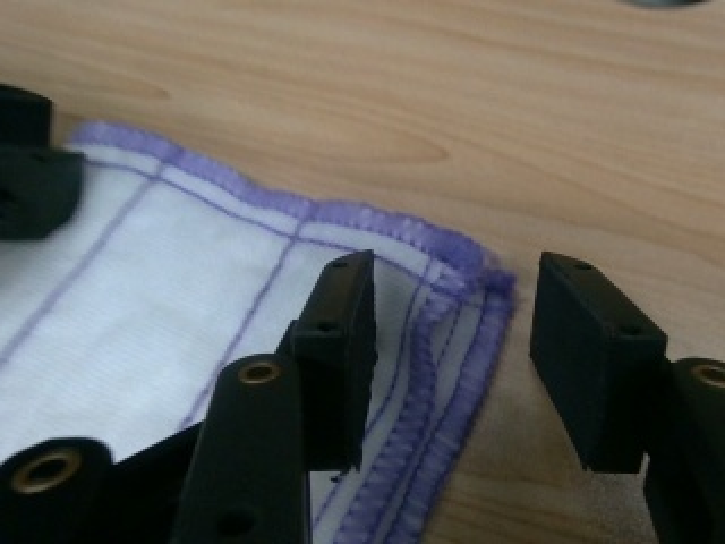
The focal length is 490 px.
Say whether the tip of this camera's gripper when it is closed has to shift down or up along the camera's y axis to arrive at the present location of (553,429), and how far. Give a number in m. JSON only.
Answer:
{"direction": "down", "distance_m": 0.027}

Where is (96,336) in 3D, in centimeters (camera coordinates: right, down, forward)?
(-5.4, 1.3, 10.5)

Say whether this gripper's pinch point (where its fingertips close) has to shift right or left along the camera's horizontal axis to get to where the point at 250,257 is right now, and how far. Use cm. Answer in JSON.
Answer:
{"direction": "left", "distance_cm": 4.3}

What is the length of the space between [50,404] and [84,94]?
0.122 meters

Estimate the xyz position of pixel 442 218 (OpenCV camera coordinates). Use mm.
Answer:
(21, -14, 128)

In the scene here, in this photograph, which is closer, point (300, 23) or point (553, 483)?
point (553, 483)

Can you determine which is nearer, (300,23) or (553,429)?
(553,429)

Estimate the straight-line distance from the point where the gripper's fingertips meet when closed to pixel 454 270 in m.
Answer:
0.007

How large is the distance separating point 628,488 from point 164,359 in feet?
0.311

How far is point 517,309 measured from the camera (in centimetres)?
11.3

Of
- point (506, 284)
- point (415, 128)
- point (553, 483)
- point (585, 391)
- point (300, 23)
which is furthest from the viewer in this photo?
point (300, 23)

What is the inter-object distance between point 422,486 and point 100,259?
0.085 m

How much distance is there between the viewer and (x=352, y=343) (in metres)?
0.072

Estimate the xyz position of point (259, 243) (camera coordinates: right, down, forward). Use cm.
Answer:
(-2.2, -0.6, 11.1)

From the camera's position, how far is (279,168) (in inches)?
5.77

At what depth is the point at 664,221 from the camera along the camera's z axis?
116 mm

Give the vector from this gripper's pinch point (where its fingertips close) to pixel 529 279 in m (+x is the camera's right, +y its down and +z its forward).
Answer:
(0.021, -0.005, 0.005)

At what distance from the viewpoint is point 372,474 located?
101mm

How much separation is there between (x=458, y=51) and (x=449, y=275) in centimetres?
8.6

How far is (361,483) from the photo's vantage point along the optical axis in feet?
0.332

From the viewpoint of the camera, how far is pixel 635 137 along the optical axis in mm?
129

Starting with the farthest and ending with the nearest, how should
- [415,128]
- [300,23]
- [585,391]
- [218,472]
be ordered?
[300,23] > [415,128] > [585,391] > [218,472]

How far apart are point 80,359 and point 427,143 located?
0.328 feet

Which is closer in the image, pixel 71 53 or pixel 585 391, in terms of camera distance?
pixel 585 391

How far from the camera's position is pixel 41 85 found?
185 millimetres

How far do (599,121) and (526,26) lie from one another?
47 mm

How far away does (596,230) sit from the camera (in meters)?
0.119
